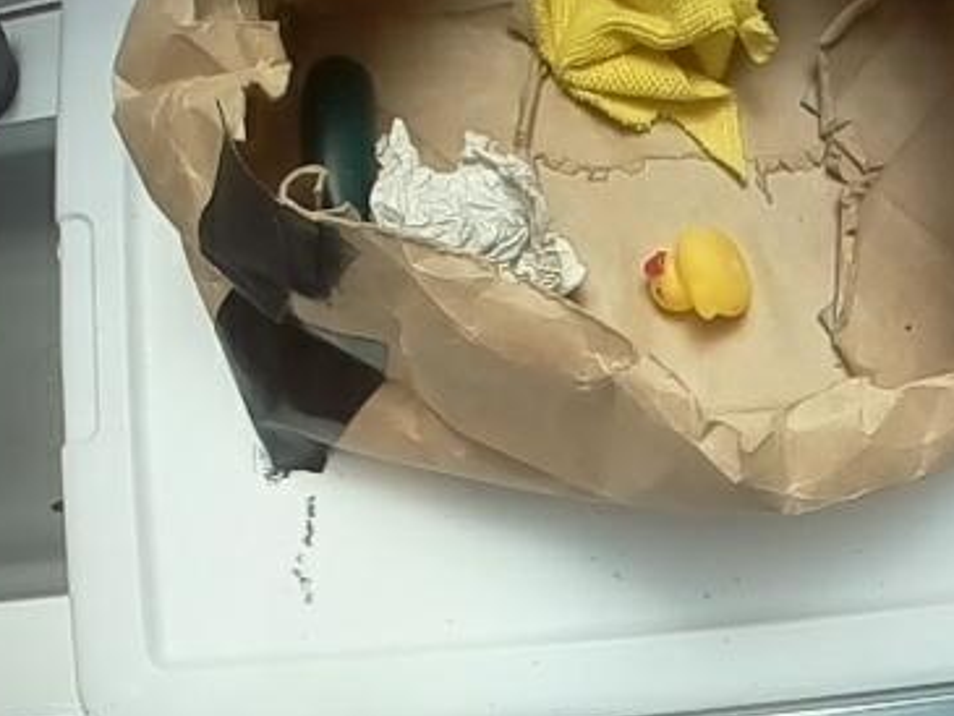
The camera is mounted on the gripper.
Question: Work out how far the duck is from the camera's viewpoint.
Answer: 27.1 centimetres

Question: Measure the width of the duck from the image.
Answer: 3.3 centimetres

